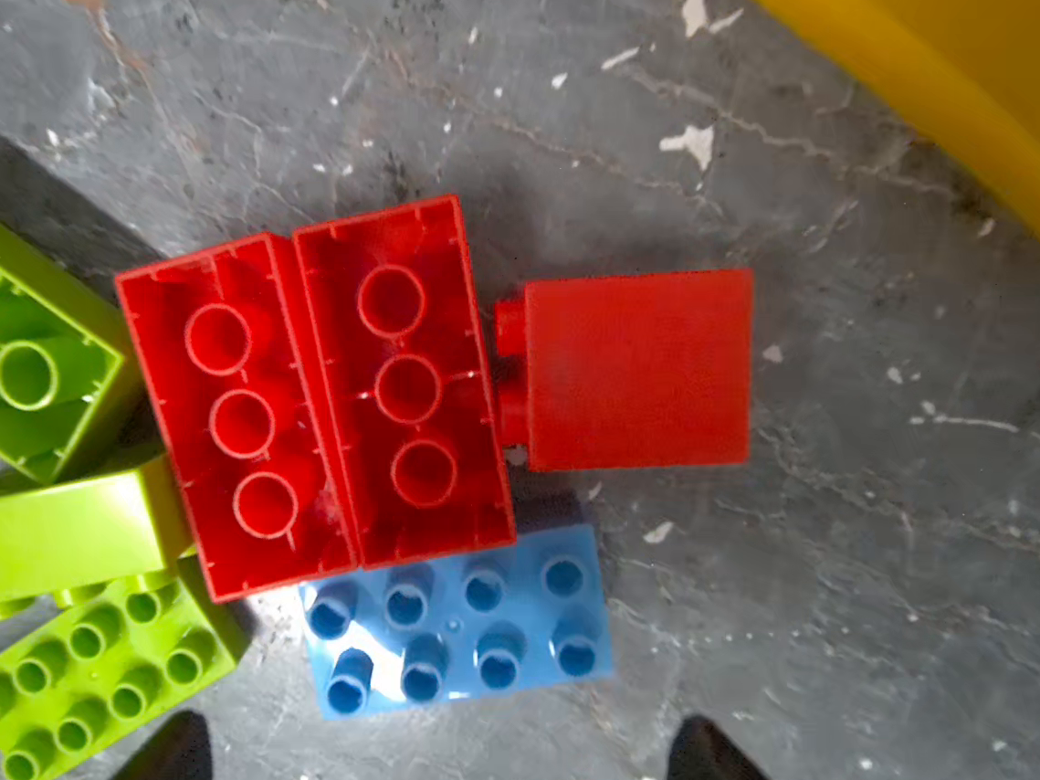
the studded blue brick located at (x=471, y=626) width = 3 cm
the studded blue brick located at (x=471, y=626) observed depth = 13 cm
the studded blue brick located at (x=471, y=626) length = 6 cm
